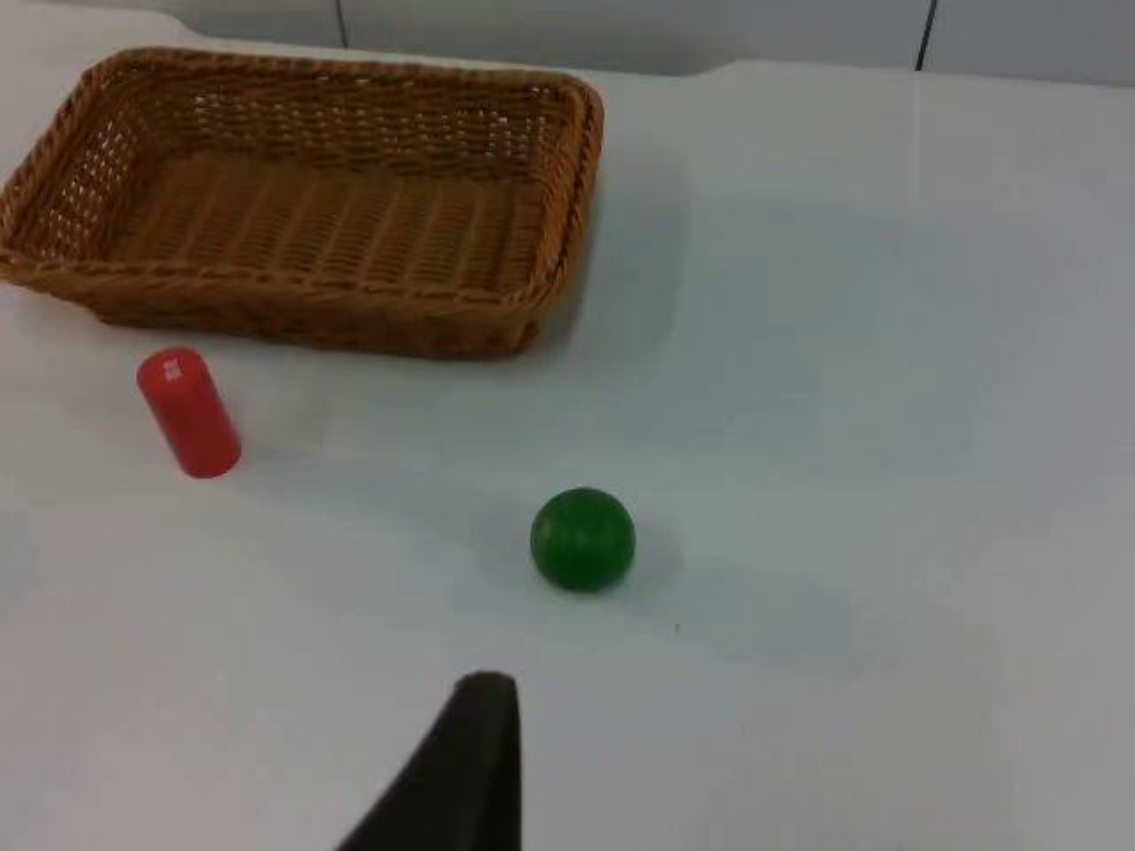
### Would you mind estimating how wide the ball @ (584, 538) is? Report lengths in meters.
0.043 meters.

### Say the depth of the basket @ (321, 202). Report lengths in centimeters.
62.6 centimeters.

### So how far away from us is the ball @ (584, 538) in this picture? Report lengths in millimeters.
436 millimeters.

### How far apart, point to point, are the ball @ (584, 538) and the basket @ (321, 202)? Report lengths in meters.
0.301 meters.

